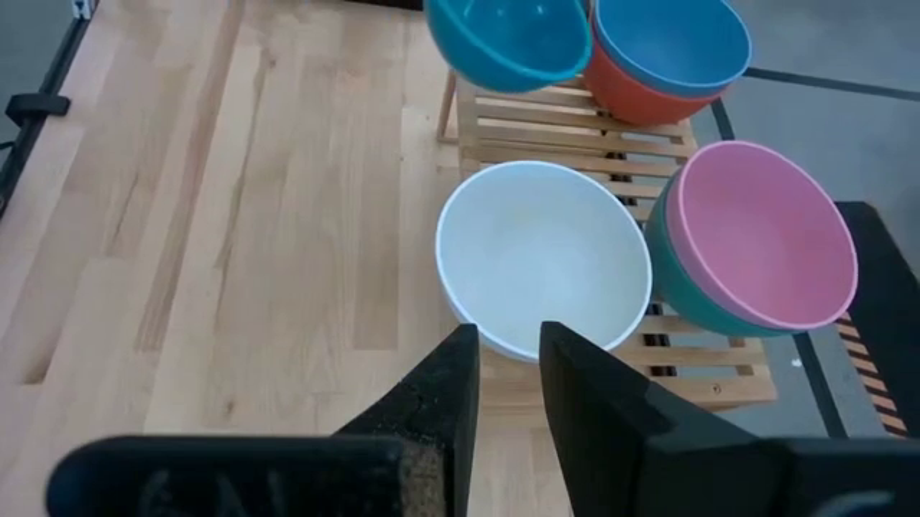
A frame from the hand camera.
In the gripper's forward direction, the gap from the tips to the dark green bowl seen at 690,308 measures 21 cm.
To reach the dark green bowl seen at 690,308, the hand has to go right.
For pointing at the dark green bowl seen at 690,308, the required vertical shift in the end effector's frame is down.
